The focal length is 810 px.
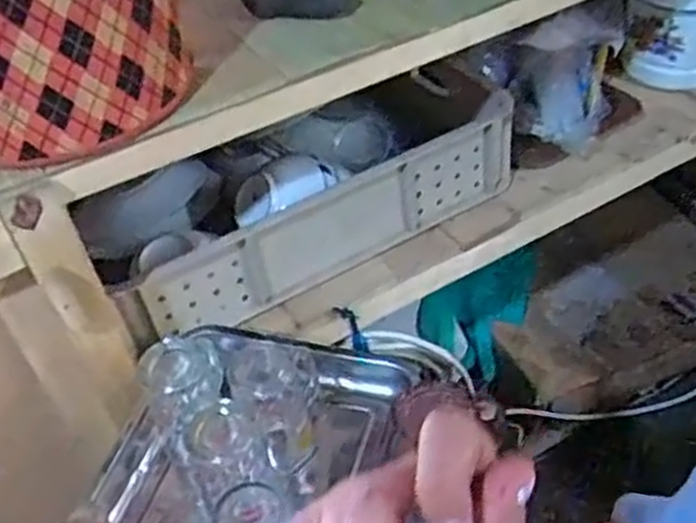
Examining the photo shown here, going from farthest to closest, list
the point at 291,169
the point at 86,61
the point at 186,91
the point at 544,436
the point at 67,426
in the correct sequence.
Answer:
the point at 544,436, the point at 291,169, the point at 67,426, the point at 186,91, the point at 86,61

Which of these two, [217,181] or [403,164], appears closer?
[403,164]

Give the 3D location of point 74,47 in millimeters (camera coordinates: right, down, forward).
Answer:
(-230, -180, 690)

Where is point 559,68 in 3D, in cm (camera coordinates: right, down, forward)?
(32.7, -29.8, 124.7)

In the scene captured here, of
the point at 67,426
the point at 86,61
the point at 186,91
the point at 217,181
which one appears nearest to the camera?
the point at 86,61

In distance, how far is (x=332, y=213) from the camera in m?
1.042

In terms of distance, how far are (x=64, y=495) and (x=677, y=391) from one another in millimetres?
1095

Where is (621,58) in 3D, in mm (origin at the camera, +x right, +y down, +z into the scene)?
(431, -319, 1265)

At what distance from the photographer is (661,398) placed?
1507 millimetres

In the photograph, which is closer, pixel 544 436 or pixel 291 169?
pixel 291 169

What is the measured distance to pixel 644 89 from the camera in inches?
51.16

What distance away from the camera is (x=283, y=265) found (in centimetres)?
105.1

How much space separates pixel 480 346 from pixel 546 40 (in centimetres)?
61.4

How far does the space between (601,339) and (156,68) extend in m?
1.070

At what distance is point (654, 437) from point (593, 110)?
0.654 meters

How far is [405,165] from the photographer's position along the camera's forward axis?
3.415 ft

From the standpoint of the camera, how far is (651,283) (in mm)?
1723

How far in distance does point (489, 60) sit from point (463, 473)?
41.63 inches

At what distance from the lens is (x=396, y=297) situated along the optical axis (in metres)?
1.078

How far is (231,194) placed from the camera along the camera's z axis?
47.41 inches

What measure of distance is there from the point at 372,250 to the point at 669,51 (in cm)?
59.1

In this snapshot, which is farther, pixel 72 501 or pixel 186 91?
pixel 72 501

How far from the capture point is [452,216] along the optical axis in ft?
3.729
